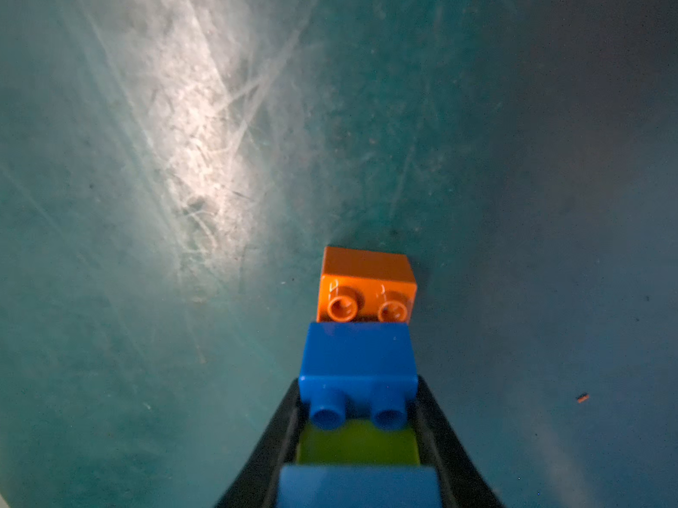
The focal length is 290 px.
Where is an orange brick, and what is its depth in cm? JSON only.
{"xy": [367, 281], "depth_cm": 9.1}
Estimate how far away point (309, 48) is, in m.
0.085
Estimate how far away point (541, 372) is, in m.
0.137
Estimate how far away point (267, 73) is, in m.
0.087
